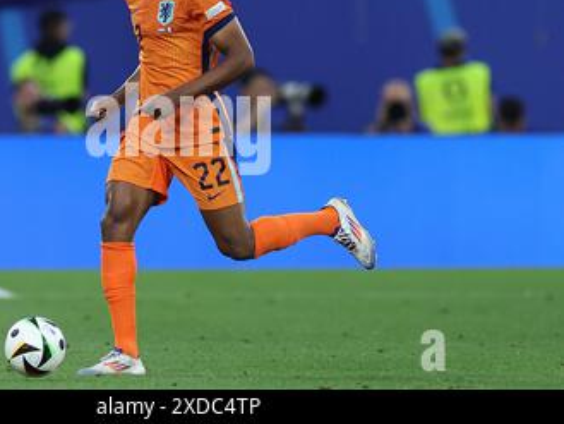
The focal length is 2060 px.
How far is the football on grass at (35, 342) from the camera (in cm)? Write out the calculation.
Edges: (3, 346), (67, 345)
Physical size ≈ 25.3 cm
Size in the image = √((67 - 3)² + (346 - 345)²) = 64 px
Distance from the camera = focal length · physical size / size in the image = 2060 · 25.3 / 64 = 814.3 cm
